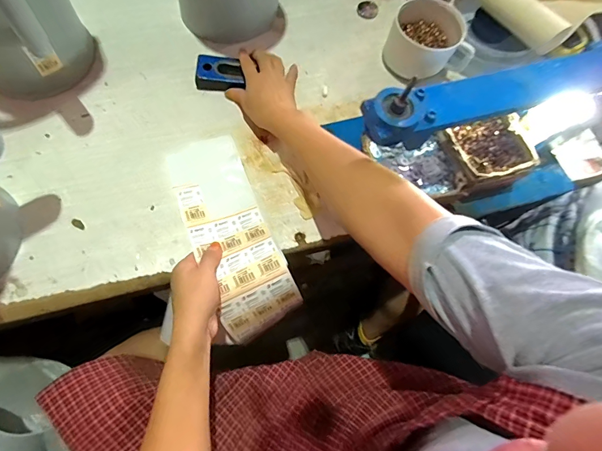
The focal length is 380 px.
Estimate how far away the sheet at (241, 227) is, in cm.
51.4
